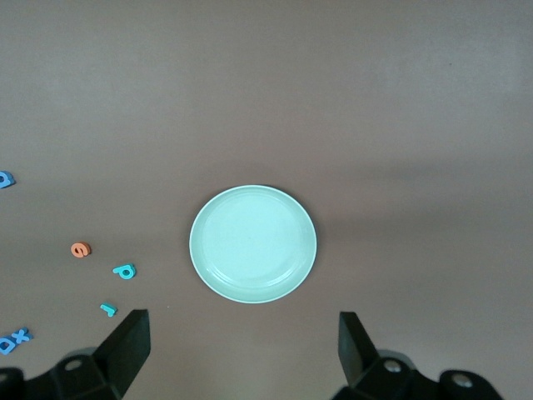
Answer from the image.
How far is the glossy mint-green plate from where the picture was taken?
20.6 in.

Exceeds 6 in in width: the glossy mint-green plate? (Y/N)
Y.

